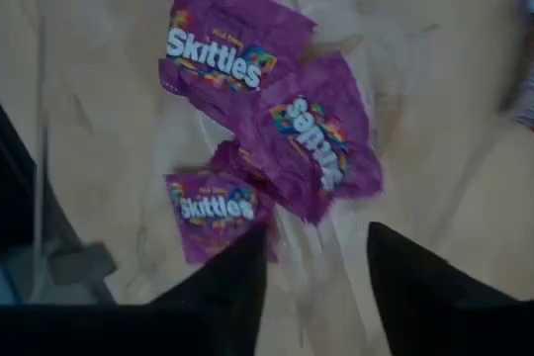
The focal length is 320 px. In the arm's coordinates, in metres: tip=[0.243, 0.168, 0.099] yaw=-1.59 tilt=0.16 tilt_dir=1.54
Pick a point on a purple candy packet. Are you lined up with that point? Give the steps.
Purple candy packet: pixel (302, 130)
Going straight down, the gripper lands at: (320, 167)
Offset right in the picture: about -0.010 m
Offset up in the picture: about 0.020 m
Picture right, in the arm's axes = (cos(yaw), sin(yaw)) = (cos(-1.59), sin(-1.59)) = (-0.019, -1.000)
Picture up, in the arm's axes = (-sin(yaw), cos(yaw)) = (1.000, -0.019)
Move = offset right * picture right + offset up * picture up = -0.010 * (-0.019, -1.000) + 0.020 * (1.000, -0.019) = (0.020, 0.010) m
New position = tip + move = (0.243, 0.168) + (0.020, 0.010) = (0.263, 0.178) m
Length of the move = sqrt(0.020^2 + 0.010^2) = 0.022 m
Lined up (within 0.02 m)? 0.022 >= 0.02, so no
